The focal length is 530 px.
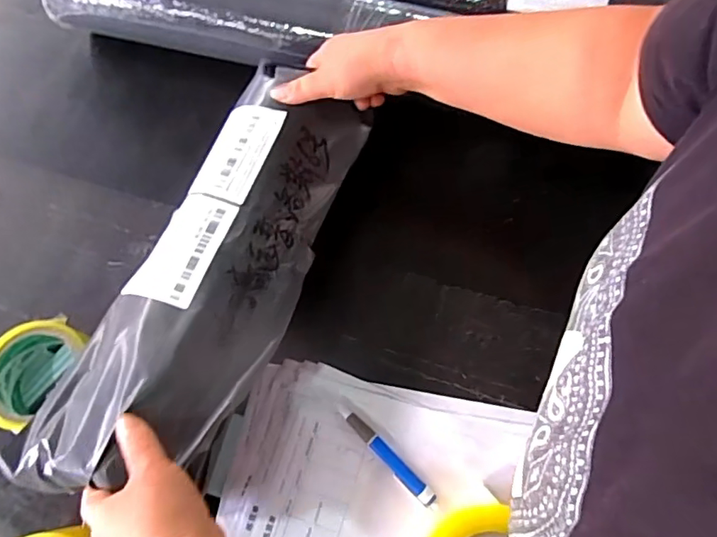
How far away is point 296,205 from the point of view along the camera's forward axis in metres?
0.495

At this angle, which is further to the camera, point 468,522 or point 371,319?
point 371,319

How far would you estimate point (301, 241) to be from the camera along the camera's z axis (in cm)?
49.5

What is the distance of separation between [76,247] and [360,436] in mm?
373

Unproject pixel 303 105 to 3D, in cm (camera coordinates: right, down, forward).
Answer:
(-5.1, -15.3, 49.9)

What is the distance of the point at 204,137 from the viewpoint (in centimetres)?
61.3

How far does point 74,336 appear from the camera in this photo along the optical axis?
51.1 centimetres

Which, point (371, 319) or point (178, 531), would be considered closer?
point (178, 531)

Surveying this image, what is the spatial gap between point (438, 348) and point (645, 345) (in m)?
0.289

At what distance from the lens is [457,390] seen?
499mm

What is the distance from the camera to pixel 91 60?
26.73 inches

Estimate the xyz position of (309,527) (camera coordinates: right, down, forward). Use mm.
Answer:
(-42, 225, 462)

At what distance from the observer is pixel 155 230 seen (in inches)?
23.02

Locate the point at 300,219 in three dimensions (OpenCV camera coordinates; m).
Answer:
(-0.054, -0.046, 0.496)

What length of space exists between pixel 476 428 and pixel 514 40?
1.088 ft

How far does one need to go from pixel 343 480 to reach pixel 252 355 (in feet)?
0.446

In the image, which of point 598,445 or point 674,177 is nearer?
point 598,445

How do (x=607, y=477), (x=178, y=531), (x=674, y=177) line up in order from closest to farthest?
(x=607, y=477) < (x=674, y=177) < (x=178, y=531)

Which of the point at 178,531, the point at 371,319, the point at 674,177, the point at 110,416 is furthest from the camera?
the point at 371,319

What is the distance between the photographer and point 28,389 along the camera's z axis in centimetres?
52.4

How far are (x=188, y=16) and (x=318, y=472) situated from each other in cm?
49.6

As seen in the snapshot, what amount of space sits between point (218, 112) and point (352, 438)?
39.5cm

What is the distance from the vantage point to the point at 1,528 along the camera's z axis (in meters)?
0.488
